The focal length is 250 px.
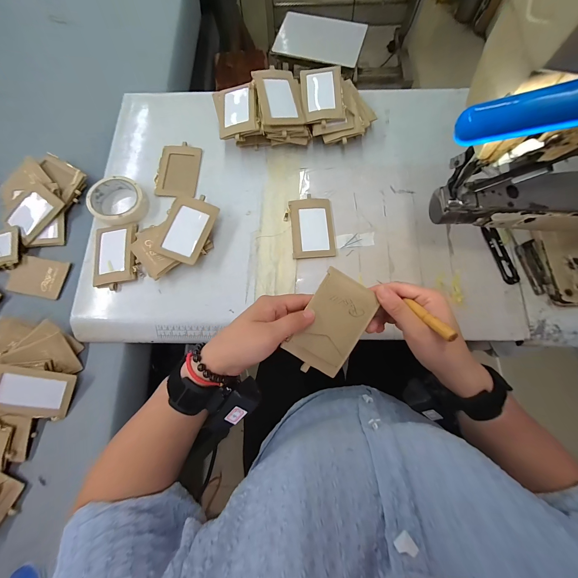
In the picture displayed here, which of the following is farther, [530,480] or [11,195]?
[11,195]

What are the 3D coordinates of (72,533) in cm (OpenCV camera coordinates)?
(-21.0, 23.7, 24.7)

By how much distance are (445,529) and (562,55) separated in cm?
31.9

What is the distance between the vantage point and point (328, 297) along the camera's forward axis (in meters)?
0.29

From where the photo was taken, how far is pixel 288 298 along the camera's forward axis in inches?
11.14

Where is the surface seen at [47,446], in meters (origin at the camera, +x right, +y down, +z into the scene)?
(-0.391, 0.255, 0.413)

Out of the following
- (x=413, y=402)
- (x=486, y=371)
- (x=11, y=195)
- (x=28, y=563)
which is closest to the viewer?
(x=486, y=371)

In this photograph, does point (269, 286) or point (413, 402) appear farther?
point (269, 286)

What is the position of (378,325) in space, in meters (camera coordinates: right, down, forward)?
(0.109, 0.045, 0.309)

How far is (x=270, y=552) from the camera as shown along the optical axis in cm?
18.9

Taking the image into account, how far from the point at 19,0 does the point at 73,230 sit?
2.571ft

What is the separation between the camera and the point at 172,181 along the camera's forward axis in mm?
475

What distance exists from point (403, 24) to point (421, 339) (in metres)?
1.73

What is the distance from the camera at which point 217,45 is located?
43.07 inches

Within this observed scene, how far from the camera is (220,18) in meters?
1.10

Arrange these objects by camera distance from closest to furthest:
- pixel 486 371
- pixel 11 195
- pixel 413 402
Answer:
pixel 486 371 < pixel 413 402 < pixel 11 195

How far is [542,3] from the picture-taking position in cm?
14.0

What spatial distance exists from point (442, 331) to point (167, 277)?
0.41 meters

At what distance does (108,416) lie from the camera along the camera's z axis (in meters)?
0.42

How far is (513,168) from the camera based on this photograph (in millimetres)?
262

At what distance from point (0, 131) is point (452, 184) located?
114.4 cm

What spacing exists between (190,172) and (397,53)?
156.5 cm

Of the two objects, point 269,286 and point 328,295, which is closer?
point 328,295
